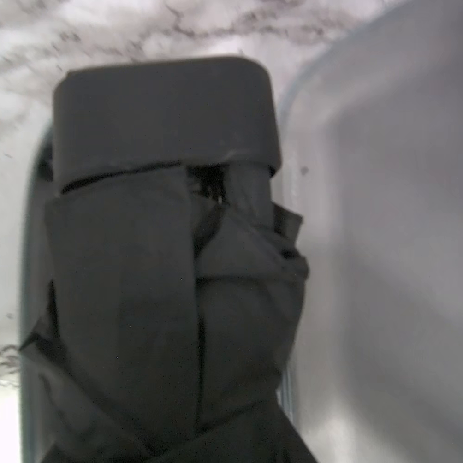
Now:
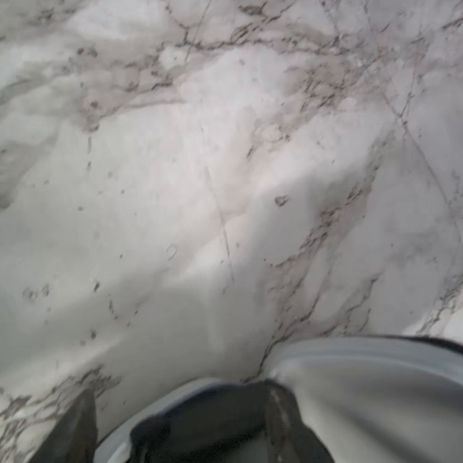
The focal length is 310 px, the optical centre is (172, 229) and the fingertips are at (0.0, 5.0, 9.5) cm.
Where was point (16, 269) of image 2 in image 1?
out of view
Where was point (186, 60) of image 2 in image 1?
[172, 48]
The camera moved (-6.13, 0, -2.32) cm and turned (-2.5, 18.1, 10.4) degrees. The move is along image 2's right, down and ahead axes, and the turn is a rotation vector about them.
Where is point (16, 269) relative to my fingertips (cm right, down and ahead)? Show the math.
In image 1: out of view, so can't triangulate
Estimated depth ≈ 12.1 cm
Right of the camera ≈ -6.1 cm
Down from the camera ≈ 1.4 cm
From the fingertips = (right, down, depth) - fingertips = (-6.1, 1.4, 12.1) - (0.0, 5.0, 9.5) = (-6.1, -3.6, 2.6) cm
Between the fingers? no
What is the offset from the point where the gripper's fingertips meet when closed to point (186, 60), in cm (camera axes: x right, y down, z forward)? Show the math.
In image 1: (172, 48)
Lens distortion: small
Corrected for the turn = (172, 48) rotated by (2.5, -18.1, -10.4) degrees = (31, 28)
Disparity in x = 31 - 186 = -155 px
Pixels from centre = 31 - 172 = -141 px
Depth = (focal length · move right - pixels from centre · move ahead) / disparity = (310 · (-6.13) - (-141) · (-2.32)) / (-155) = (-1900.3 - 327.12) / (-155) = -2227.42 / (-155) = 14.4 cm
Right of the camera ≈ 0.6 cm
Down from the camera ≈ -7.4 cm
From the fingertips = (right, down, depth) - fingertips = (0.6, -7.4, 14.4) - (0.0, 5.0, 9.5) = (0.6, -12.4, 4.9) cm
Between the fingers? no
